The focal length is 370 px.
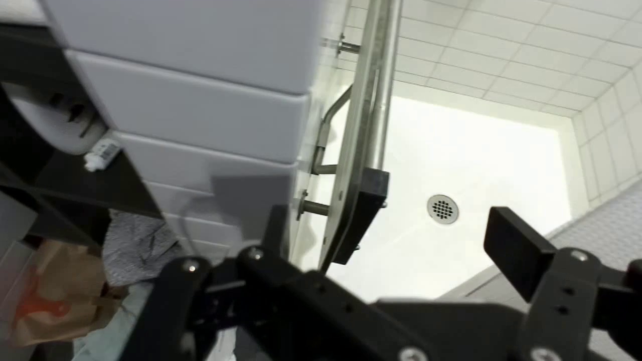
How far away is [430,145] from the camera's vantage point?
1.08 metres

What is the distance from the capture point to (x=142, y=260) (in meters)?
0.66

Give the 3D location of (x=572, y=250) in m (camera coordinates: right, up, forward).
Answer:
(0.082, -0.023, 0.120)

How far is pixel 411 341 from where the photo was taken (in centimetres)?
7.3

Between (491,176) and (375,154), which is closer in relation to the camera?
(375,154)

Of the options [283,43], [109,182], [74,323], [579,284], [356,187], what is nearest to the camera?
[579,284]

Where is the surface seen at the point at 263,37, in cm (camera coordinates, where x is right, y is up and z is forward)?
(-2.8, 7.0, 18.0)

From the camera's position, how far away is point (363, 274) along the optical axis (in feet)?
3.00

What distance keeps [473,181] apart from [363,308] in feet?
3.42

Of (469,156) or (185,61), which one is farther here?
(469,156)

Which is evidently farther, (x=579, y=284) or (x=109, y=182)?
(x=109, y=182)

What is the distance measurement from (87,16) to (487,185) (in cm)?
103.9

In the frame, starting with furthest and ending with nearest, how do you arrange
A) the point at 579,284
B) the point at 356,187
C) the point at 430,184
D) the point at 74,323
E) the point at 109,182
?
the point at 430,184 > the point at 74,323 > the point at 109,182 > the point at 356,187 > the point at 579,284

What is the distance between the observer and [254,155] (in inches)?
10.28

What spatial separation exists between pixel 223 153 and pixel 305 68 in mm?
101

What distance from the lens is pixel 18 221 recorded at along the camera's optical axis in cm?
69.5

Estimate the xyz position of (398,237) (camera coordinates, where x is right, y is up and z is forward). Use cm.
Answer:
(20.2, -14.8, 95.8)

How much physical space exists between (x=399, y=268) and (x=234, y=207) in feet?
2.24

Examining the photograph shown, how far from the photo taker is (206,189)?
30.8 cm

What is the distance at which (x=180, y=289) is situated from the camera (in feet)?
0.32

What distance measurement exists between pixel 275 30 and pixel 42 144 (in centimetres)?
49.1

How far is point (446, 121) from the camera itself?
1.12m

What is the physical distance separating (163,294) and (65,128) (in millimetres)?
491
